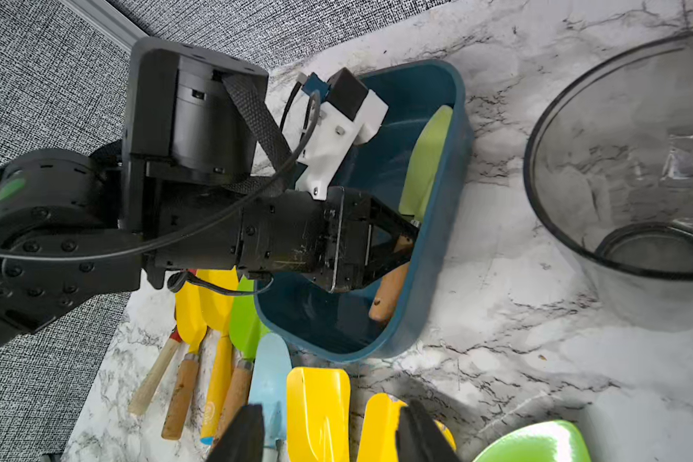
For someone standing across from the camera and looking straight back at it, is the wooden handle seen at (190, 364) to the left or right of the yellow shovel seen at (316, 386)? right
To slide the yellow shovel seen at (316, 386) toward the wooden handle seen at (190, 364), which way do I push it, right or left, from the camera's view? left
